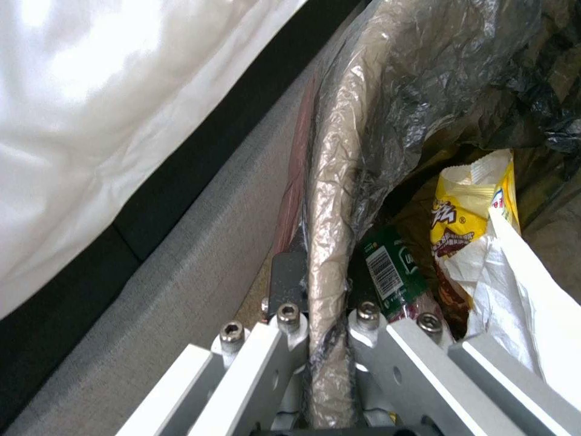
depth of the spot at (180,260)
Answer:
around 384 mm
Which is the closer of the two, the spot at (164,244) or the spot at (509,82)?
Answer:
the spot at (509,82)
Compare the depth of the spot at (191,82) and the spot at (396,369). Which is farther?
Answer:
the spot at (191,82)
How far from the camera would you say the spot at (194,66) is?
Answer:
around 270 mm
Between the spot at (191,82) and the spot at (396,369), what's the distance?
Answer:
around 263 mm
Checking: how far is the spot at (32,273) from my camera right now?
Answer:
around 217 mm
